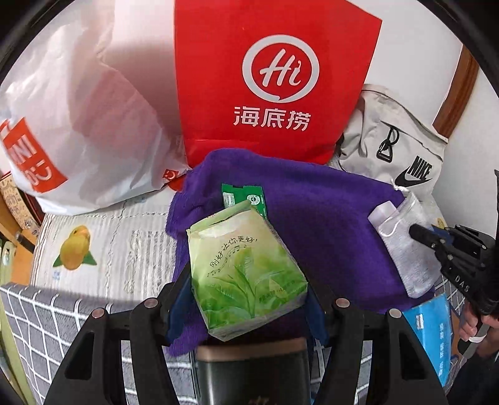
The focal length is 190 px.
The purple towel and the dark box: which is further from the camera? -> It's the purple towel.
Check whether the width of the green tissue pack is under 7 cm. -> yes
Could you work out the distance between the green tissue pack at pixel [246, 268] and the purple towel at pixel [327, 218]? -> Estimated: 18.6 cm.
